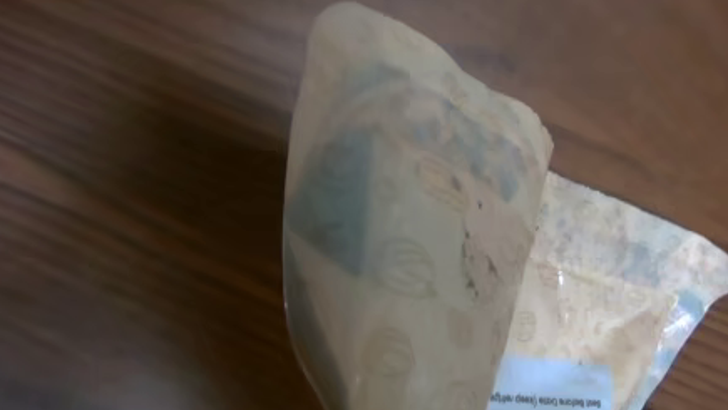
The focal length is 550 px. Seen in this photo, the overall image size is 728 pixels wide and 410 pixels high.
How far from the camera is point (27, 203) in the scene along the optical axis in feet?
0.615

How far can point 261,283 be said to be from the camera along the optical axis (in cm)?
21.1

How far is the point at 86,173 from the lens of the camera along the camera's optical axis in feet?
0.626

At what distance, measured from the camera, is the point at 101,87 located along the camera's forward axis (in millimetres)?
189

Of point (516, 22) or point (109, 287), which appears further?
point (516, 22)

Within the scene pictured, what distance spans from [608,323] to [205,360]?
0.606 feet

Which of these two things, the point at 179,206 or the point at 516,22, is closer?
the point at 179,206

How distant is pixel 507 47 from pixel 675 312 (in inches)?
6.44

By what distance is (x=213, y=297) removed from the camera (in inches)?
8.13

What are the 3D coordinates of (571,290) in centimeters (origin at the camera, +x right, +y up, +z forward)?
(9.6, -3.9, 24.2)

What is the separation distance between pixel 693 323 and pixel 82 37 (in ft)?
0.989

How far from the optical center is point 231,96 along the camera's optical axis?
0.656 feet

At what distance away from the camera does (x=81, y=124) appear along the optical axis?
0.619 feet

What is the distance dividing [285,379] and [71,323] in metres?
0.079

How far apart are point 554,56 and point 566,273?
0.316 feet

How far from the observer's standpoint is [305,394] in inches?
8.70

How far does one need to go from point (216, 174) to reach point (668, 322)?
0.761ft

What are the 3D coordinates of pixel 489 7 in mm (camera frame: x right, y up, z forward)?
(51, 80, 221)

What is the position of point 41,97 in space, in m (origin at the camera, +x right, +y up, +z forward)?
(-0.103, 0.034, 0.185)

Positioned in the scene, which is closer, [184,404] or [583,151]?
[184,404]

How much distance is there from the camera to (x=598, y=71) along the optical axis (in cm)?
23.8
